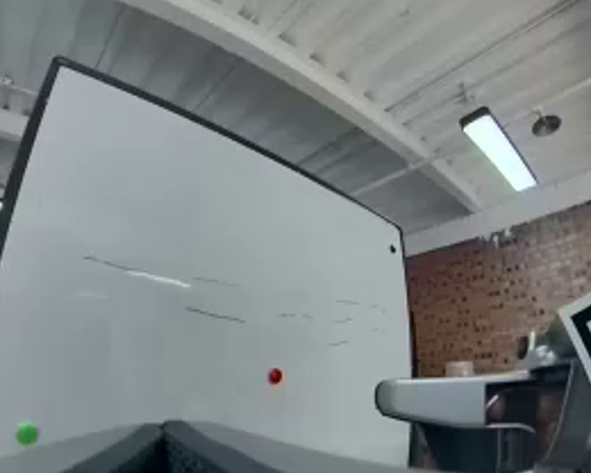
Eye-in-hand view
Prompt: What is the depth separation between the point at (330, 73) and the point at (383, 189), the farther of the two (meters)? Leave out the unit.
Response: 1.79

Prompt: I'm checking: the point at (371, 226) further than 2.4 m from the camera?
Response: No.

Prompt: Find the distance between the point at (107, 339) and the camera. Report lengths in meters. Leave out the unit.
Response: 0.54

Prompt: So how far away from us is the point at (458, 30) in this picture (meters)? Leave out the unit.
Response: 2.41

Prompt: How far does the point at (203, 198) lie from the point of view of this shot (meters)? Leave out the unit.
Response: 0.80

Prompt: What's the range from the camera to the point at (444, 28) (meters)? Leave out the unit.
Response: 2.39

